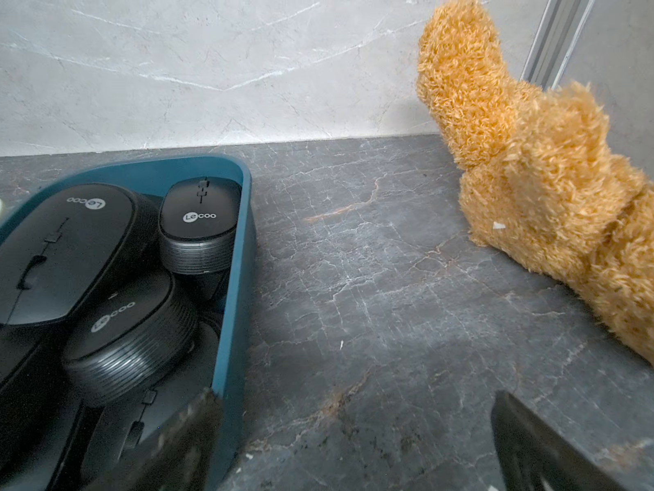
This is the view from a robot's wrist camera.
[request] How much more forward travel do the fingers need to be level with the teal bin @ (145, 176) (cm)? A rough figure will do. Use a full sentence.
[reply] The remaining forward travel before the fingers are even with the teal bin @ (145, 176) is 18 cm.
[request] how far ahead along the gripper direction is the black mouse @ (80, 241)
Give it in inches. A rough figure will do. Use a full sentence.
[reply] Only counting the approach direction, the black mouse @ (80, 241) is forward of the fingertip plane by 3 in.
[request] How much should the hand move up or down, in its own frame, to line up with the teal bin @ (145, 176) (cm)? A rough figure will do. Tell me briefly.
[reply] Go 3 cm up.
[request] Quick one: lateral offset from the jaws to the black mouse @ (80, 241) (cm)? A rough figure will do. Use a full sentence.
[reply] For the fingers to line up with the black mouse @ (80, 241), the hand should shift 17 cm to the left.
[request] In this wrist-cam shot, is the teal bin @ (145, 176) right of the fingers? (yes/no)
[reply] No
